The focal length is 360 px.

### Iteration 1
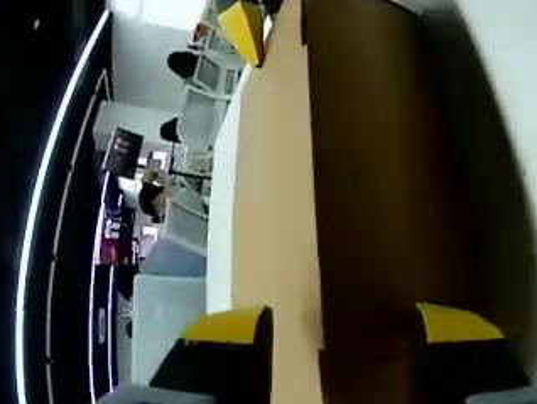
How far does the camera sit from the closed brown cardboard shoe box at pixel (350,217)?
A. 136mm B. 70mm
A.

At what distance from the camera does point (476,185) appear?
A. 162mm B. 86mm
A.

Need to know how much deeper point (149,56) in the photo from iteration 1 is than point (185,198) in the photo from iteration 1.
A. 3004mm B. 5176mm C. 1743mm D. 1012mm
A.


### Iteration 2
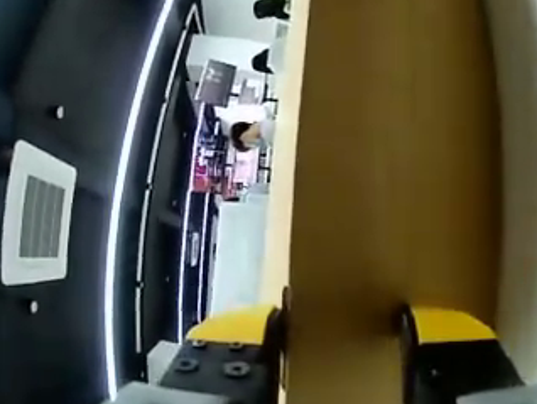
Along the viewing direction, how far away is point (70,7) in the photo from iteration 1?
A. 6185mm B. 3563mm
B.

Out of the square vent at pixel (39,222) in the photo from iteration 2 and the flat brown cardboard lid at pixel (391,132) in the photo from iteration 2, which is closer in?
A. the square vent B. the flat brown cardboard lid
B.

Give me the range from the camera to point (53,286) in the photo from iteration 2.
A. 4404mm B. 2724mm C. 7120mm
B.

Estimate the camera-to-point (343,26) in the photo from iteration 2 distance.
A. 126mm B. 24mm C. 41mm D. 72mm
A.

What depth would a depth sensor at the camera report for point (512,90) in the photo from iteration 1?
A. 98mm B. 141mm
B.

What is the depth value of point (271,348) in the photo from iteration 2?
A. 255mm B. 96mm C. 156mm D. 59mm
B.

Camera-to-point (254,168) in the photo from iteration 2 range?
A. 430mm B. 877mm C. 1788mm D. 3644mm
D.

